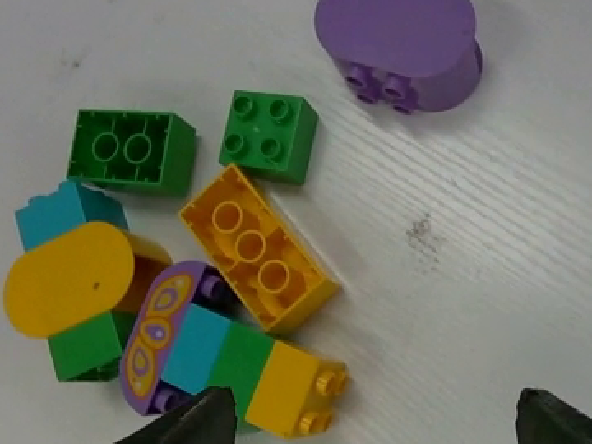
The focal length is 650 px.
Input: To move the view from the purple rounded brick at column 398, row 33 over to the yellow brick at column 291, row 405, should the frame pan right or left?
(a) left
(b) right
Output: (a)
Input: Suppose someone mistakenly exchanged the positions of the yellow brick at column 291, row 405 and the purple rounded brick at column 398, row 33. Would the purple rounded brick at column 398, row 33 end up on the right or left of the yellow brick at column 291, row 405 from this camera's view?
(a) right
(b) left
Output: (b)
